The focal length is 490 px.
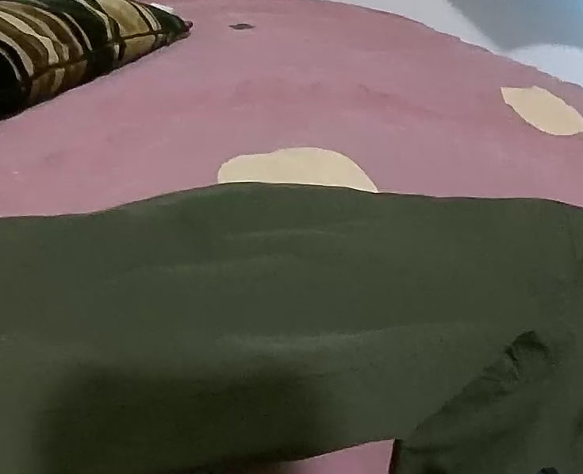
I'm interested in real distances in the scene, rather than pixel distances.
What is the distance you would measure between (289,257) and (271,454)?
0.313 ft

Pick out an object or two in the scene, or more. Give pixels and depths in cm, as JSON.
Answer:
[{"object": "pink bed", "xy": [294, 82], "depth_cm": 42.5}, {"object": "olive green jacket", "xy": [532, 423], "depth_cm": 15.6}]

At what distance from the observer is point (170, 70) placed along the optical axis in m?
0.446

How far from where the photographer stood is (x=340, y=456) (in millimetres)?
149

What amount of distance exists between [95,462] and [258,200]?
0.152 metres

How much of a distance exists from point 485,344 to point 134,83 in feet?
1.227

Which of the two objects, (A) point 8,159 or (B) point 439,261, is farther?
(A) point 8,159

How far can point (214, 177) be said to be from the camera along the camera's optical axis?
0.942 ft

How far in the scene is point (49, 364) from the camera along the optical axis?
0.164m

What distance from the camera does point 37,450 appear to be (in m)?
0.137

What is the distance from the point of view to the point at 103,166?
0.293 m

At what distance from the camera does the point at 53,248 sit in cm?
21.4

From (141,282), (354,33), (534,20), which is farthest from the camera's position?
(534,20)

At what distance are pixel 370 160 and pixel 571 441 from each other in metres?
0.221

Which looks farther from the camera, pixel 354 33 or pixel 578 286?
pixel 354 33

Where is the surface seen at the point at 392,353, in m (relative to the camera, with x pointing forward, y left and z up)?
(0.176, -0.038, -0.043)

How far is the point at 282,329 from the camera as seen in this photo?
0.187m

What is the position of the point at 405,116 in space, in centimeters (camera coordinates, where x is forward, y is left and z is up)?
(39.1, -9.0, 10.3)
